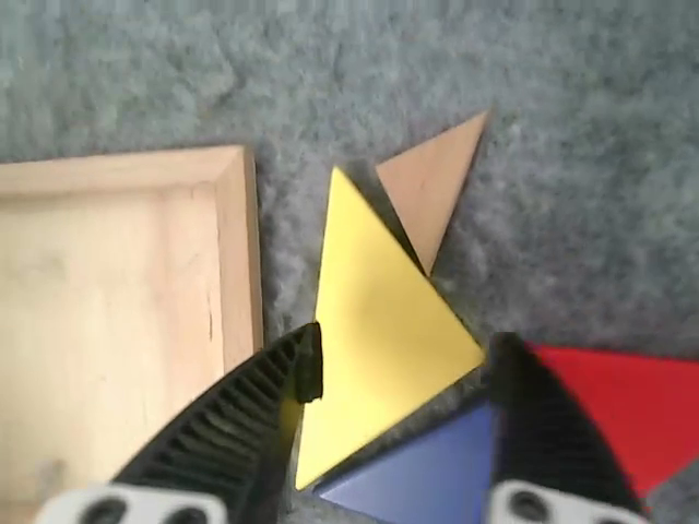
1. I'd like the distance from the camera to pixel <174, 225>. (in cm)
15.7cm.
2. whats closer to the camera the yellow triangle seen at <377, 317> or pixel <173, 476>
Pixel <173, 476>.
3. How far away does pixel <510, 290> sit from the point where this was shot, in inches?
5.7in.
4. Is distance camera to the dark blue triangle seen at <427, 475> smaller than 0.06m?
No.
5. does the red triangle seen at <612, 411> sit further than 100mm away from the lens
Yes.
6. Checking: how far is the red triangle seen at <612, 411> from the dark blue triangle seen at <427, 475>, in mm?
53mm.
